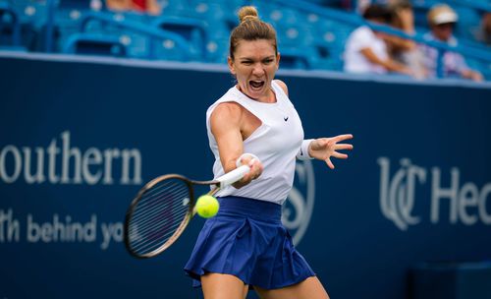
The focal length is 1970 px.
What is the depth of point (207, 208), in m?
7.980
